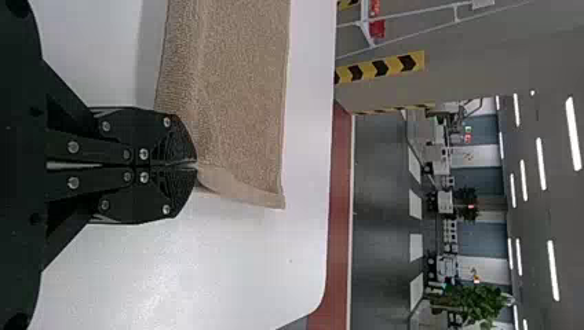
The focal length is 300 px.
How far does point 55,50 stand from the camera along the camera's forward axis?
16.4cm

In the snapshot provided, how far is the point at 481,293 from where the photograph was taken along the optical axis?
25.233 ft

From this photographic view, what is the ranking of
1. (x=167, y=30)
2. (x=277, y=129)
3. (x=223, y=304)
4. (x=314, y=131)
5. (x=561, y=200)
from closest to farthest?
(x=167, y=30)
(x=223, y=304)
(x=277, y=129)
(x=314, y=131)
(x=561, y=200)

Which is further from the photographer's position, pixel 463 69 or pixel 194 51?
pixel 463 69

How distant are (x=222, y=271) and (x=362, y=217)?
3.310 meters

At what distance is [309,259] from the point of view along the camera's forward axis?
403mm

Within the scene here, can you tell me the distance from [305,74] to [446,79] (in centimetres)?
218.8

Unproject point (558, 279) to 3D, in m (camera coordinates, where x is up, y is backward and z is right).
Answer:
(-2.416, -6.169, 5.443)

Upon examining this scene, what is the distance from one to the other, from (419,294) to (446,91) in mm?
5900

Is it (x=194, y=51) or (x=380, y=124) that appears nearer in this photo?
(x=194, y=51)

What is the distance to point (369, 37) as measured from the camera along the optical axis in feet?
6.791

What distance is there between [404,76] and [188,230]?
7.568 ft

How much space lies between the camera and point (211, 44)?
0.831ft

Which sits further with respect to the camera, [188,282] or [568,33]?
[568,33]

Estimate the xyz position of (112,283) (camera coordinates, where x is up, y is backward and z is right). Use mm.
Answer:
(-74, -182, -113)

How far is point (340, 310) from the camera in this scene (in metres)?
2.749

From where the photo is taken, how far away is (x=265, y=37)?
1.051 ft

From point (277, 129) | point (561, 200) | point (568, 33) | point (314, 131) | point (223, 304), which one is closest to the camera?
point (223, 304)

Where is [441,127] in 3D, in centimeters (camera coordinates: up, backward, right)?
(94.2, -764.9, 372.2)

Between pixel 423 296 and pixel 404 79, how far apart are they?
687.7 centimetres

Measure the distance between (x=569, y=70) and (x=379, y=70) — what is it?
126.7 centimetres

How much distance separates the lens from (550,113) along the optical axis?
6.228 meters

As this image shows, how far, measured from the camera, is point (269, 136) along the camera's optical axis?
316 millimetres
